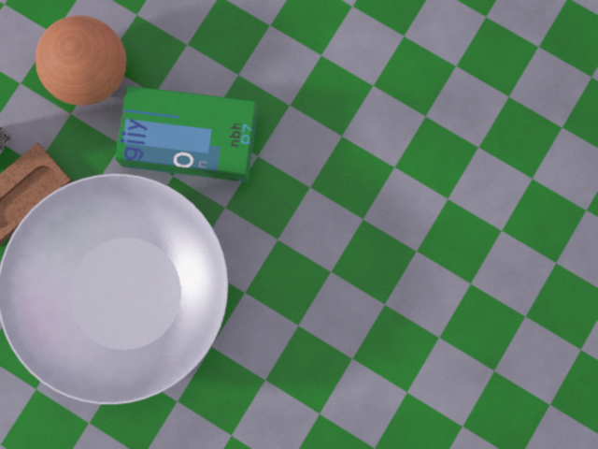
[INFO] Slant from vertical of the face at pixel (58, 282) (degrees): 57°
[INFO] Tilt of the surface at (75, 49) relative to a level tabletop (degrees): 8°
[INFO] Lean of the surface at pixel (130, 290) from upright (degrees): 90°
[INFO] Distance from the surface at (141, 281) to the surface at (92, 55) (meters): 0.169m
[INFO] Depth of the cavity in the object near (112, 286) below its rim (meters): 0.050m
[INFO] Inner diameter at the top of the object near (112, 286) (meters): 0.159m
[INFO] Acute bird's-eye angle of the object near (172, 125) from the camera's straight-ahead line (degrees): 81°
